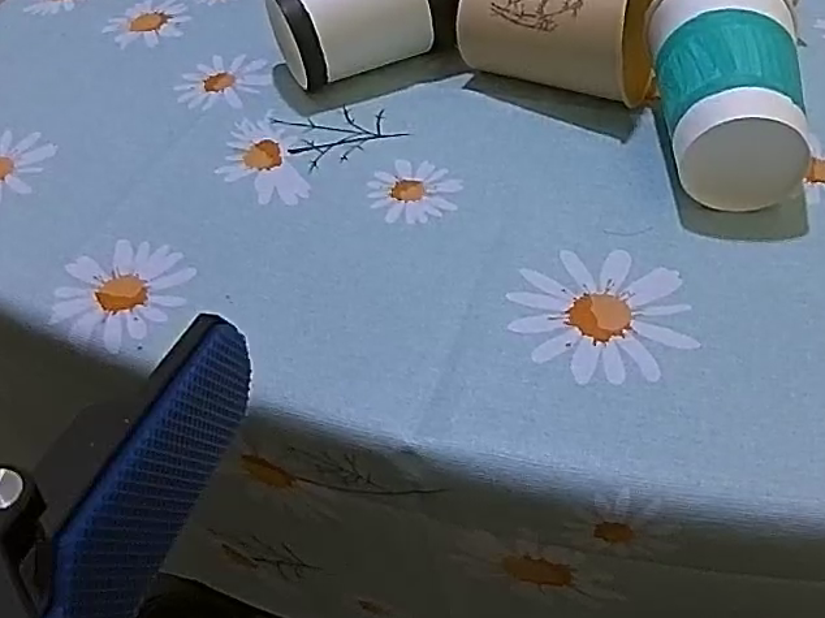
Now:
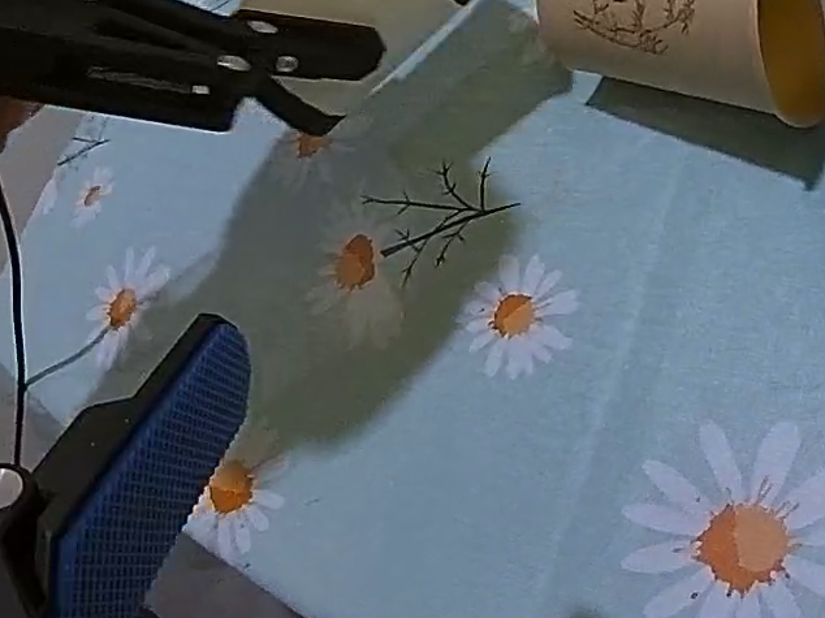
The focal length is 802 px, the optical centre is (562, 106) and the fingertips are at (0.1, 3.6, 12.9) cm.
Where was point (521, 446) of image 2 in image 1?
[419, 261]
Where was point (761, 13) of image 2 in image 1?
[622, 19]
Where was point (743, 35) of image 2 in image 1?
[612, 26]
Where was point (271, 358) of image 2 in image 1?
[178, 205]
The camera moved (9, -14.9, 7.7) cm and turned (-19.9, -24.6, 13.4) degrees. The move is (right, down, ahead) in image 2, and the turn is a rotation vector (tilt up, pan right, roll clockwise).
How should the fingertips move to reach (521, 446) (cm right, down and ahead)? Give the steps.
Match in image 1: (419, 261)
Lens distortion: large, but it mostly cancels out here
With the camera's turn undone = (419, 261) rotated by (19.9, 24.6, -13.4) degrees = (777, -34)
Disparity in y = -34 - 446 = -480 px
Pixels from centre = -34 - 106 = -140 px
Depth = (focal length * move down - pixels from centre * move ahead) / disparity = (802 * (-14.9) - (-140) * 7.7) / (-480) = (-11949.8 - (-1078)) / (-480) = -10871.8 / (-480) = 22.6 cm
Right of the camera ≈ -1.2 cm
Down from the camera ≈ 10.2 cm
From the fingertips = (right, down, depth) - fingertips = (-1.2, 10.2, 22.6) - (0.1, 3.6, 12.9) = (-1.3, 6.6, 9.7) cm
Between the fingers? no
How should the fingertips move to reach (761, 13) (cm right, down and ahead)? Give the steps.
Match in image 1: (622, 19)
Lens distortion: small
With the camera's turn undone = (622, 19) rotated by (19.9, 24.6, -13.4) degrees = (968, -388)
Disparity in y = -388 - 13 = -401 px
Pixels from centre = -388 - 106 = -494 px
Depth = (focal length * move down - pixels from centre * move ahead) / disparity = (802 * (-14.9) - (-494) * 7.7) / (-401) = (-11949.8 - (-3803.8)) / (-401) = -8146 / (-401) = 20.3 cm
Right of the camera ≈ 5.2 cm
Down from the camera ≈ -2.4 cm
From the fingertips = (right, down, depth) - fingertips = (5.2, -2.4, 20.3) - (0.1, 3.6, 12.9) = (5.1, -6.0, 7.4) cm
Between the fingers? no
